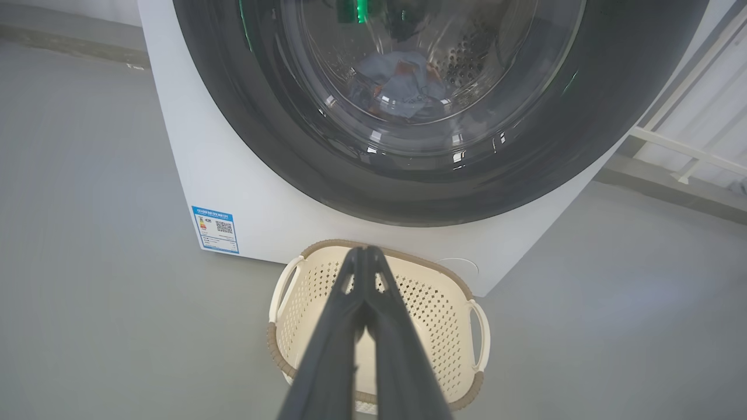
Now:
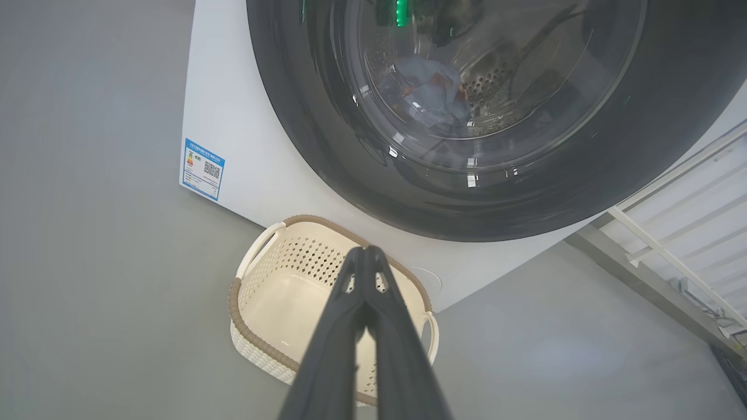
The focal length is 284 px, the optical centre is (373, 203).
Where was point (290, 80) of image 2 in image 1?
[258, 121]
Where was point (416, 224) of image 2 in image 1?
[428, 217]
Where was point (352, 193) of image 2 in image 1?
[356, 207]
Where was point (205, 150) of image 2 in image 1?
[212, 211]
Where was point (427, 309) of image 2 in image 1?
[468, 297]
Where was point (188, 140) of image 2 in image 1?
[194, 207]
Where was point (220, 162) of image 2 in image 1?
[229, 217]
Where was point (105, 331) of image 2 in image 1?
[169, 406]
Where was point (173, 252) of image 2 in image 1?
[212, 314]
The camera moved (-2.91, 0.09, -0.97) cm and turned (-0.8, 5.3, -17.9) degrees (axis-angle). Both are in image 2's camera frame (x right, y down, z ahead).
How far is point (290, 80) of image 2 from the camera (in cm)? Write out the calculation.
Match in image 1: (258, 121)
Lens distortion: small
Corrected for the turn = (258, 121) rotated by (0.8, -5.3, 17.9) degrees = (259, 76)
Parallax in x = 259 − 290 = -31 px
Pixels from centre = 259 − 373 = -114 px
Depth = (focal length × move right − pixels from centre × move ahead) / parallax = (284 × (-2.91) − (-114) × (-0.97)) / (-31) = (-826.44 − 110.58) / (-31) = -937.02 / (-31) = 30.2 cm
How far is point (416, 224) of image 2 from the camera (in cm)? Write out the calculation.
Match in image 1: (428, 217)
Lens distortion: small
Corrected for the turn = (428, 217) rotated by (0.8, -5.3, 17.9) degrees = (395, 225)
Parallax in x = 395 − 416 = -21 px
Pixels from centre = 395 − 373 = 22 px
Depth = (focal length × move right − pixels from centre × move ahead) / parallax = (284 × (-2.91) − 22 × (-0.97)) / (-21) = (-826.44 − (-21.34)) / (-21) = -805.1 / (-21) = 38.3 cm
